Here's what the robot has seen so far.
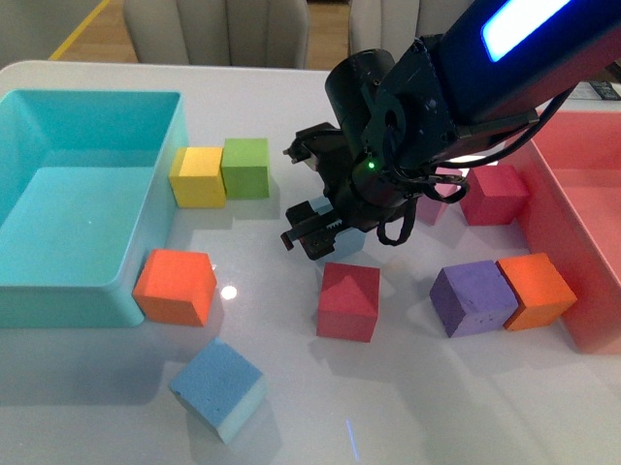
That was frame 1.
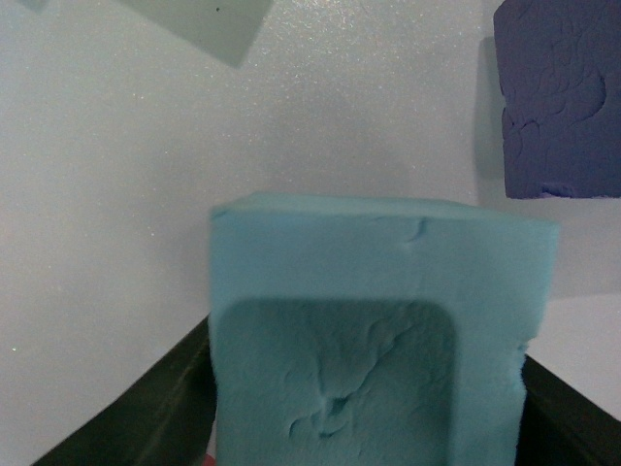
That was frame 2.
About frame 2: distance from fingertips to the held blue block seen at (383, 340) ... 3.6 centimetres
